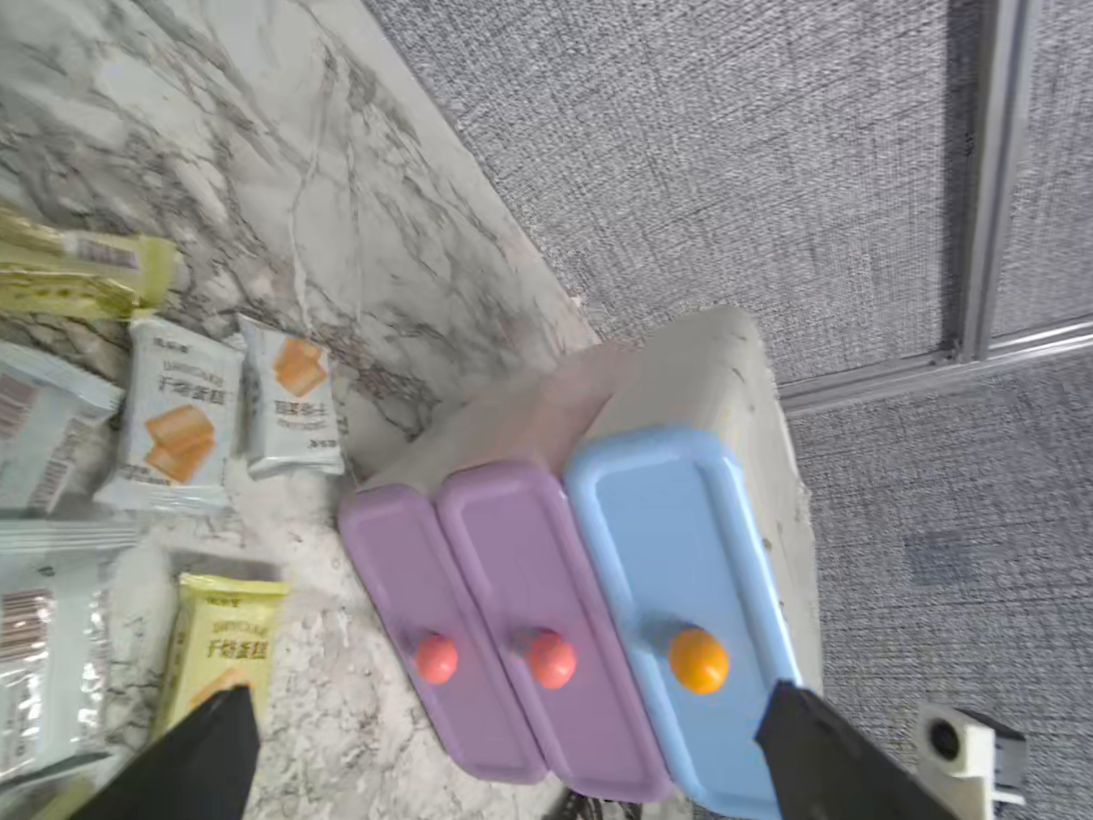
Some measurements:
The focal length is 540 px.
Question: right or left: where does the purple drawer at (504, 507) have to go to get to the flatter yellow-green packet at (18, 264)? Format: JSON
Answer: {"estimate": "left"}

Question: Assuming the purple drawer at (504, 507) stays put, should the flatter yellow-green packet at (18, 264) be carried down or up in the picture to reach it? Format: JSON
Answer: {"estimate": "down"}

